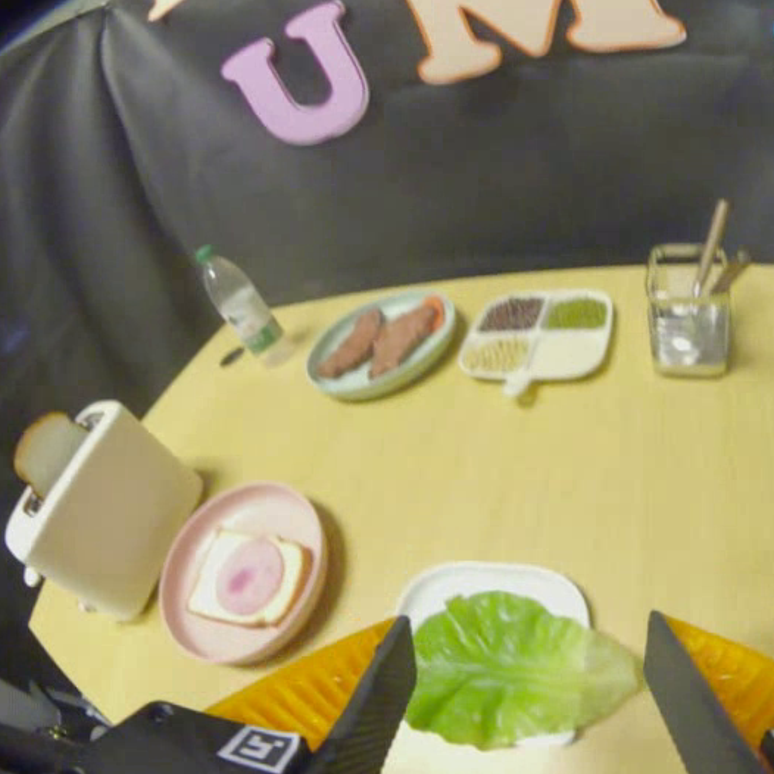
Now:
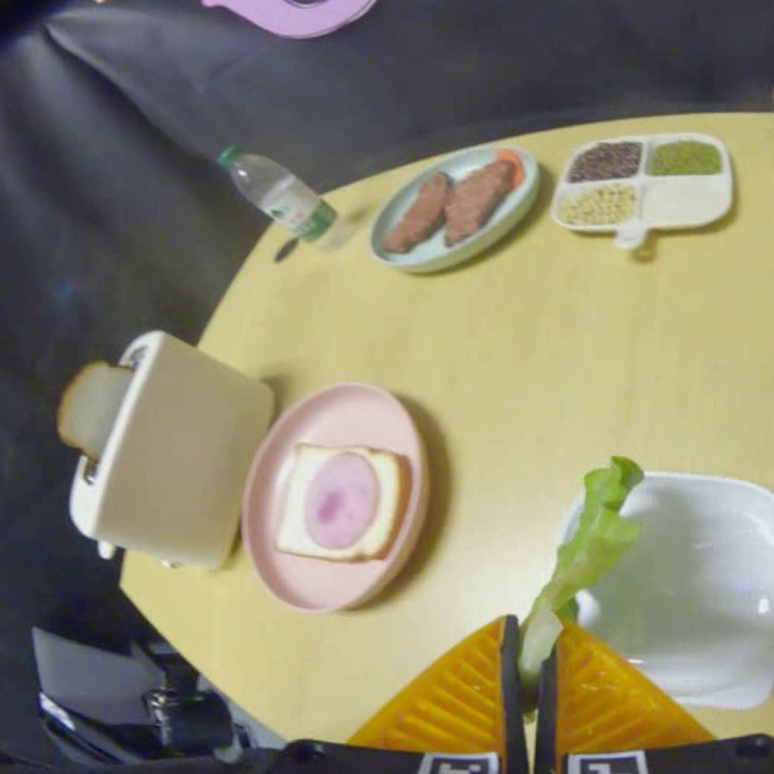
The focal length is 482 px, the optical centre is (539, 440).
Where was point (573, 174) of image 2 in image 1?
[482, 324]
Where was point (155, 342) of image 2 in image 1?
[111, 410]
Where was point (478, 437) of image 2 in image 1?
[370, 542]
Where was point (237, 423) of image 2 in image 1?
[168, 500]
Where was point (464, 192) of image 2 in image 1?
[392, 330]
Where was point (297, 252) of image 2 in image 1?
[242, 360]
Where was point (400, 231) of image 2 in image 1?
[334, 359]
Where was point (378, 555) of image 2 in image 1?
[274, 623]
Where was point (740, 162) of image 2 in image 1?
[621, 317]
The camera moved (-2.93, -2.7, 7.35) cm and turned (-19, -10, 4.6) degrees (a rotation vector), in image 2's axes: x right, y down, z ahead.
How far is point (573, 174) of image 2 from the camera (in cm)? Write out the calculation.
Same point in image 1: (482, 324)
Lens distortion: too large to triangulate
Depth by eye ≈ 41.8 cm
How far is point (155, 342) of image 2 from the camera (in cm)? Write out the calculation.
Same point in image 1: (111, 410)
Lens distortion: too large to triangulate
Depth by eye ≈ 33.7 cm
